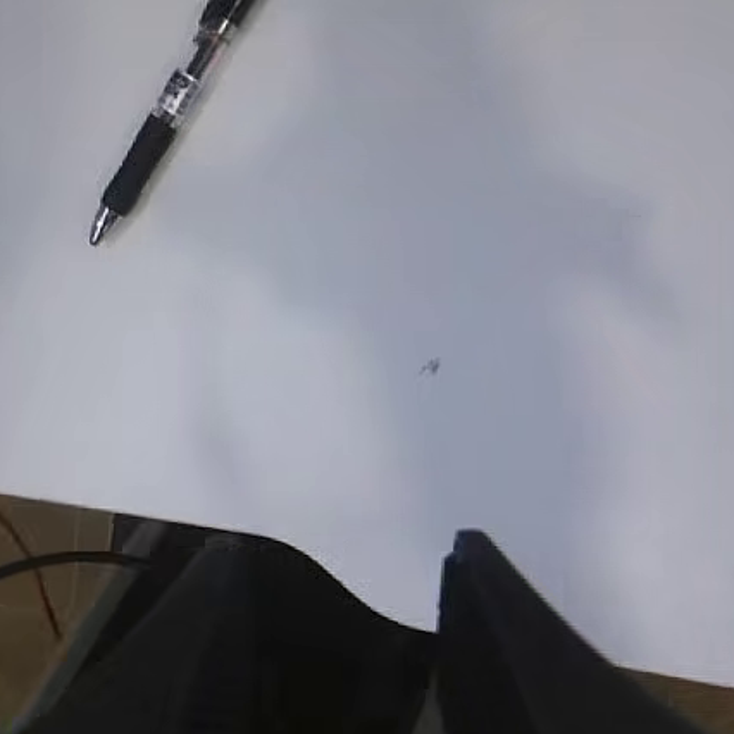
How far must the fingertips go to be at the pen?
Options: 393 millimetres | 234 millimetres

234 millimetres

